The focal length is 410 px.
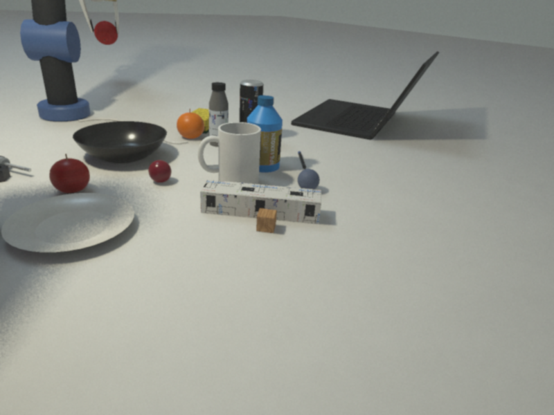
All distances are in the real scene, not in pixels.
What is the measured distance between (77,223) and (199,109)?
0.549 meters

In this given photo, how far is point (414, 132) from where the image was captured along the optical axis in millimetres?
1110

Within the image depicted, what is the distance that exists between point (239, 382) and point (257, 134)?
0.435 meters

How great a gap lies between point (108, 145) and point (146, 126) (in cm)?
8.8

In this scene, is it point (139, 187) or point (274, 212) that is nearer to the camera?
point (274, 212)

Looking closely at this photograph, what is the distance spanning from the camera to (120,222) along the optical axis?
578mm

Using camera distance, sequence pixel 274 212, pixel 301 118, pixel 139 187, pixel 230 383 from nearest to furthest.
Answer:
pixel 230 383, pixel 274 212, pixel 139 187, pixel 301 118

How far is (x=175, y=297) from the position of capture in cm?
46.4

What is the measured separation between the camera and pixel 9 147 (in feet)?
2.741

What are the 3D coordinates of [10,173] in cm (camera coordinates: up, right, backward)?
(5.9, -46.5, -71.3)

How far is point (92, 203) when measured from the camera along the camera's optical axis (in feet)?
2.056

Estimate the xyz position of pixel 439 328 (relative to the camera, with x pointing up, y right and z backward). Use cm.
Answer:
(-13.2, 17.6, -44.4)

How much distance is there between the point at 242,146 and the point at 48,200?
308mm

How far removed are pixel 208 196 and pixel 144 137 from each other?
33.8 centimetres

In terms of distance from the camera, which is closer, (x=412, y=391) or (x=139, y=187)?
(x=412, y=391)

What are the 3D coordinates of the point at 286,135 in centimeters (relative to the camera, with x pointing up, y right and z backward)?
(17.8, 2.3, -101.5)

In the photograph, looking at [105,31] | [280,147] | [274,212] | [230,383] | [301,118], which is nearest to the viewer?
[230,383]

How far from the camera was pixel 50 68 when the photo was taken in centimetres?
96.6

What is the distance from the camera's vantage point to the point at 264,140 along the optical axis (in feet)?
2.522

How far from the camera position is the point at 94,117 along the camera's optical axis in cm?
105.2

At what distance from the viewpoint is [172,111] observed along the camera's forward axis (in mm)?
1155

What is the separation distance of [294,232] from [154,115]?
2.203 feet
